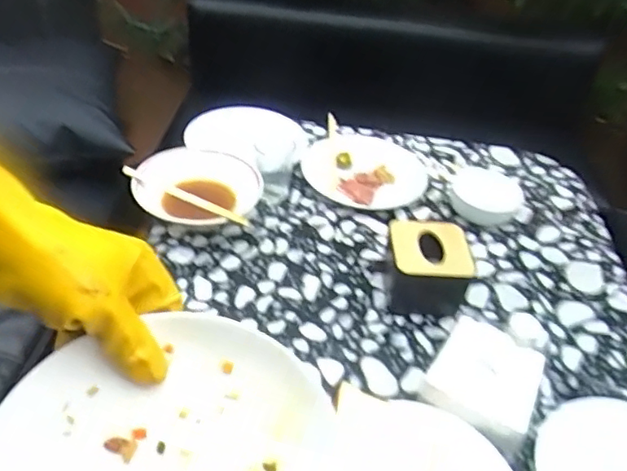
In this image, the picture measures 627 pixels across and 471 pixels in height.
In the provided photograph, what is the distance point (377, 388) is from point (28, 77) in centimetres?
125.4

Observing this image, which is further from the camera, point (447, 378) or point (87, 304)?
point (447, 378)

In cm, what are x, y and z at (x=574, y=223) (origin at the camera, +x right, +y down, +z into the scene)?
(45.9, -2.1, 102.3)

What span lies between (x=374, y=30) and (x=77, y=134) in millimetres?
863

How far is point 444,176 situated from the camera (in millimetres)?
1094

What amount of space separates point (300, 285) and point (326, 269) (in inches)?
2.12

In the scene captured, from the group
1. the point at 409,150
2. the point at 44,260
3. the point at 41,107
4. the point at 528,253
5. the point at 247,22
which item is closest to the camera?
the point at 44,260

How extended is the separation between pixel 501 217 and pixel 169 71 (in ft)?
4.459

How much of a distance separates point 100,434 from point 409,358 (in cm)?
48.2

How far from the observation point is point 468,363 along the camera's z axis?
2.288 ft

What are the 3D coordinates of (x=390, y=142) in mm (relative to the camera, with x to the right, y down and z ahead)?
(154, -187, 1165)

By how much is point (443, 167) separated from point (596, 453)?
589mm

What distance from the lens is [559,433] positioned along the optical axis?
2.279 feet

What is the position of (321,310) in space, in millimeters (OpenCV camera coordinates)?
(11, 105, 810)

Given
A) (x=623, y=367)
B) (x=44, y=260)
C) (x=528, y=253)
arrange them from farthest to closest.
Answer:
(x=528, y=253) → (x=623, y=367) → (x=44, y=260)

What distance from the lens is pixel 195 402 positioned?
374 mm

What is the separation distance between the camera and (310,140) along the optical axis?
116.9 cm

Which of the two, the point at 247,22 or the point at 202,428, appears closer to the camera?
the point at 202,428

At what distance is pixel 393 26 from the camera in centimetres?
163.6

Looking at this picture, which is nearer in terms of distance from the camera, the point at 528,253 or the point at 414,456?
the point at 414,456

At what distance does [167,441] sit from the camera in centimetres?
36.8

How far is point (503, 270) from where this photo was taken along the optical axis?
91.0cm

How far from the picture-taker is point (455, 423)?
0.664m
